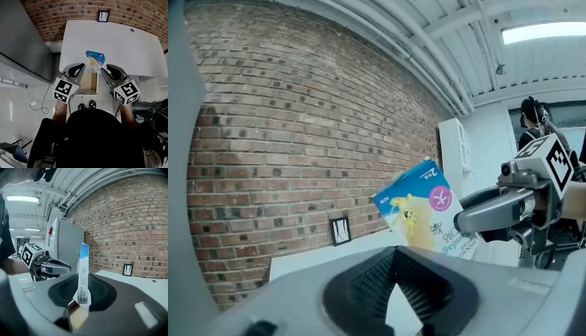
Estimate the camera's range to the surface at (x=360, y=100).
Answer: Looking through the camera, the surface at (x=360, y=100) is about 921 mm away.
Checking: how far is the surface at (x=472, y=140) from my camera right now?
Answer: Relative to the camera, the surface at (x=472, y=140) sits at a depth of 2105 mm.
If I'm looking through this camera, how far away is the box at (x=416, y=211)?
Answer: The box at (x=416, y=211) lies at roughly 126 mm from the camera.
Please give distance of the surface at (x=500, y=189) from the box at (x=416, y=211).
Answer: The direct distance between the surface at (x=500, y=189) and the box at (x=416, y=211) works out to 144 mm.
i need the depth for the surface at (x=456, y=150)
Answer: The distance from the camera to the surface at (x=456, y=150) is 1423 mm.
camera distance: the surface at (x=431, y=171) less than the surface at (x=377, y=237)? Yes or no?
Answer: yes
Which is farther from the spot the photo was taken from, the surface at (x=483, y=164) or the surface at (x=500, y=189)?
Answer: Seen from the camera, of the surface at (x=483, y=164) and the surface at (x=500, y=189) the further one is the surface at (x=483, y=164).
